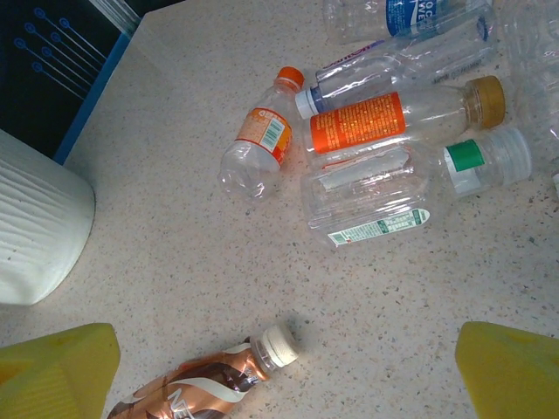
For the brown bottle at [192, 393], what's the left/right correction for the gripper? Report lengths in m. Number only. Count right as positive.
Answer:
-0.069
Q: how far are the fingertips from the orange-labelled bottle at [384, 118]? Report lengths in m. Number only.
Answer:
0.226
How far away does the brown bottle at [192, 393] sit from the point where this was shot? Report lengths in m. Number only.
Answer:
0.257
